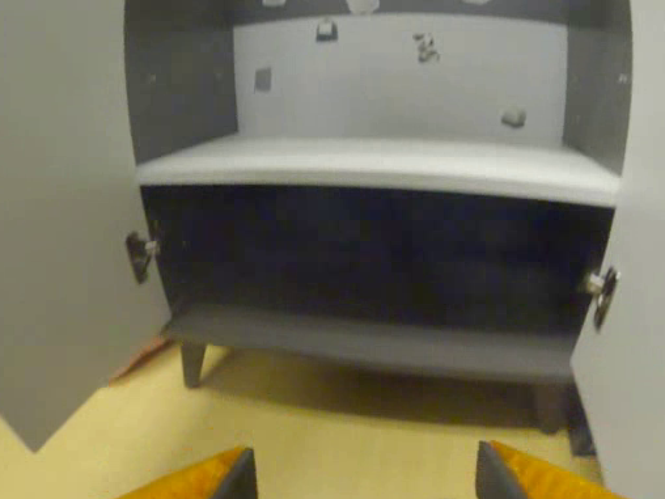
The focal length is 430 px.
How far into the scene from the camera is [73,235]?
1.010ft

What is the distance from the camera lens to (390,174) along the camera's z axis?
330 mm

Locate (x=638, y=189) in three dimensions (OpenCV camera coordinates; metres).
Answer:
(0.213, -0.053, 0.239)

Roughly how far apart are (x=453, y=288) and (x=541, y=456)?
0.244 m

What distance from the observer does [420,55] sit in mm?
501

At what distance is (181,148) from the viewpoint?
0.477m

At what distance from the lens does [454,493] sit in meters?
0.324

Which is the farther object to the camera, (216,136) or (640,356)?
(216,136)

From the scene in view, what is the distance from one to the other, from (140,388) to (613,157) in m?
0.618

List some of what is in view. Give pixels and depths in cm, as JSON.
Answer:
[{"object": "light wooden floor", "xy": [333, 430], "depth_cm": 42.1}, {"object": "shoe cabinet", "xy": [378, 168], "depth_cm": 33.6}]

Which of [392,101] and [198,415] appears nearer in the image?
[198,415]

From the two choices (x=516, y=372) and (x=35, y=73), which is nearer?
(x=35, y=73)

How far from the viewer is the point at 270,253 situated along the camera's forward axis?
0.613m

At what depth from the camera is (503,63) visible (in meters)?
0.478

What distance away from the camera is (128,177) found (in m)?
0.373

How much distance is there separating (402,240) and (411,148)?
190 millimetres

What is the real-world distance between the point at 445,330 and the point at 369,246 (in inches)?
9.04

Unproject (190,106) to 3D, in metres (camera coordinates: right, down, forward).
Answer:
(-0.179, -0.204, 0.482)
